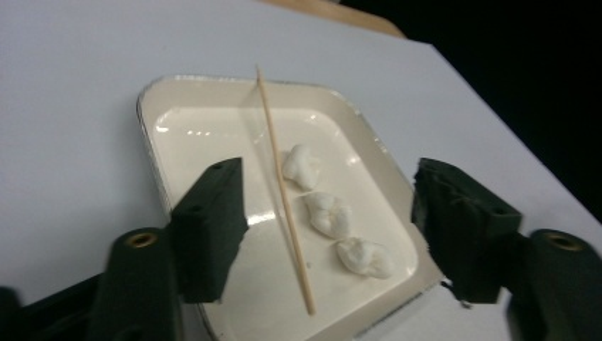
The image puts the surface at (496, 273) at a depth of 6.9 cm.
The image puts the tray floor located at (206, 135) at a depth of 17.2 cm.
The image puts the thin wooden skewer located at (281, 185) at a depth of 17.4 cm.
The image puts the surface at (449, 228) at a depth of 7.9 cm.
